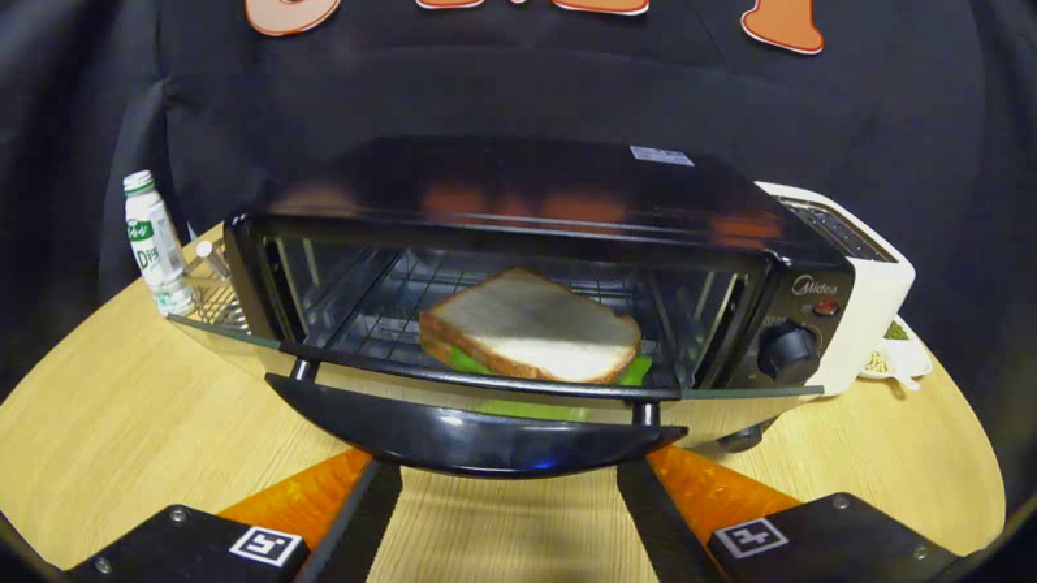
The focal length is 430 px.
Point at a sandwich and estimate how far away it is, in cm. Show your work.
Position in the image: (528, 327)
Endpoints: (430, 307), (639, 344)
Span in the image = √((639 - 430)² + (344 - 307)²) = 212 px
True span ≈ 11.5 cm
Depth = focal length · true span / span in the image = 430 · 11.5 / 212 = 23.3 cm
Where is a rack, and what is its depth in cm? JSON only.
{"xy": [393, 302], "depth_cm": 32.9}
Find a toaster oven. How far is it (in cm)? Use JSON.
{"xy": [548, 225], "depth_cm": 16.7}
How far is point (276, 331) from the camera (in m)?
0.210
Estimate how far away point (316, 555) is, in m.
0.066
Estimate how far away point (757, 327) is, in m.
0.169
